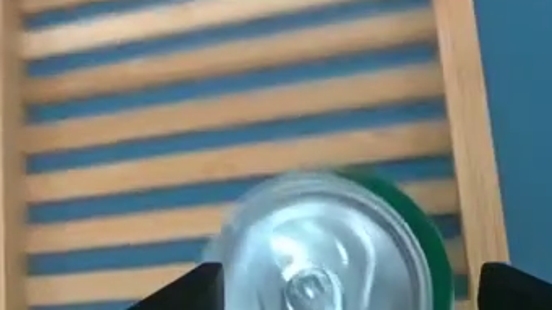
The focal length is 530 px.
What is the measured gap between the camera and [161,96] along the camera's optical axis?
0.897 feet

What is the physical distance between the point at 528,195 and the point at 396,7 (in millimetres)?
105

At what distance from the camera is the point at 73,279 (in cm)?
26.4

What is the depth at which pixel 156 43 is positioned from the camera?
10.98 inches

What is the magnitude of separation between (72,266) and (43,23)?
5.30 inches

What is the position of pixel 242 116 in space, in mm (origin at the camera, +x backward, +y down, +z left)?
(-259, -18, 16)

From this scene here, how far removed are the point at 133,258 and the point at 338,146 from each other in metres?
0.114

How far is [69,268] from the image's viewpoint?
0.874 feet

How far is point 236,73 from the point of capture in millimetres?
265

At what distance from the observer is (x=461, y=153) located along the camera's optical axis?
218 millimetres

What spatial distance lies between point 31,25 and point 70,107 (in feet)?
0.181

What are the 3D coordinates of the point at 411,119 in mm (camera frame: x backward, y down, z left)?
(-238, -16, -62)

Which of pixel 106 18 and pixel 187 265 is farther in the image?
pixel 106 18

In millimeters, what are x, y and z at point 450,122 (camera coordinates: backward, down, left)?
(-224, -14, -75)

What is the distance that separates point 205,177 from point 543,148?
15.5 cm

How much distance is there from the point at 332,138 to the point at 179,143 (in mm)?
77

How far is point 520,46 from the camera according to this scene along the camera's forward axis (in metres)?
0.235

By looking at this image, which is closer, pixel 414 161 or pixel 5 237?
pixel 414 161

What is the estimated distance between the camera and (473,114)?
0.716 feet

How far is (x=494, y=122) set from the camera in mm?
232

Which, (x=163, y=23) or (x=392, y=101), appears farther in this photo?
(x=163, y=23)
